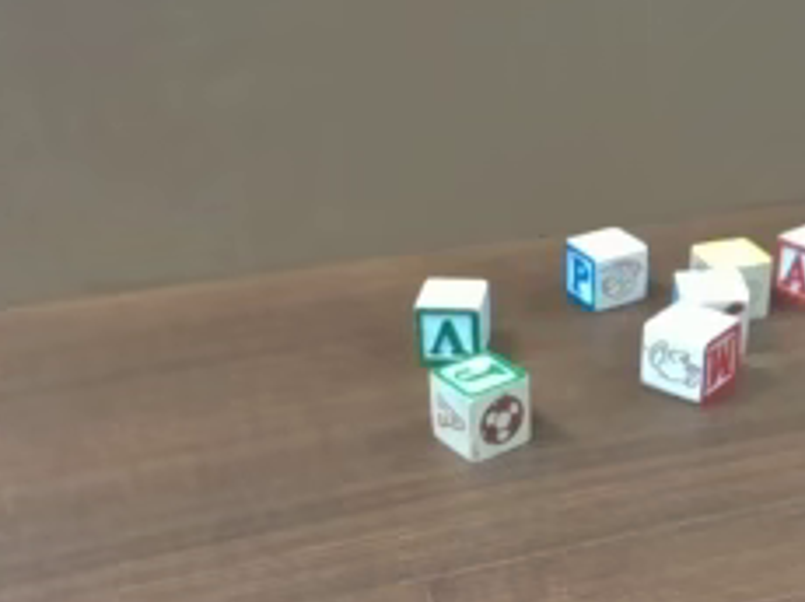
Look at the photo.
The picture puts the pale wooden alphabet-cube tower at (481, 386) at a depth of 44 cm.
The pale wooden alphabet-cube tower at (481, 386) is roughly 4 cm across.
